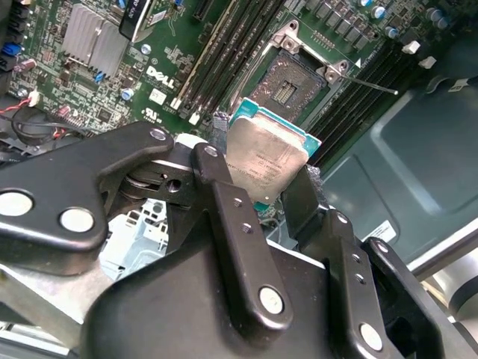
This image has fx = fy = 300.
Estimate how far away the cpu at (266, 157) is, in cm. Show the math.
True size ≈ 4.3 cm
Edge pixels: (228, 125), (293, 179)
Size in pixels = √((293 − 228)² + (179 − 125)²) = 85 px
Distance from the camera = focal length × true size / size in pixels = 300 × 4.3 / 85 = 15.2 cm
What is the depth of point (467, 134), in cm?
19.8
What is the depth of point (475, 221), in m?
0.16
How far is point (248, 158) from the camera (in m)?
0.14
